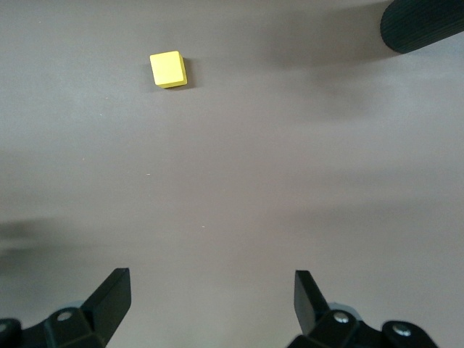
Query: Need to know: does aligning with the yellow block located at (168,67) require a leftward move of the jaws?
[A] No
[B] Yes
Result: [B]
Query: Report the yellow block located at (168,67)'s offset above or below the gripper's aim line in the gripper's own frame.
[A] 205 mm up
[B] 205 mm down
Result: [A]
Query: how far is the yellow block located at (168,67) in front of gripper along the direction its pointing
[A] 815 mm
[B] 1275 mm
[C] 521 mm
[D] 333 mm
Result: [D]
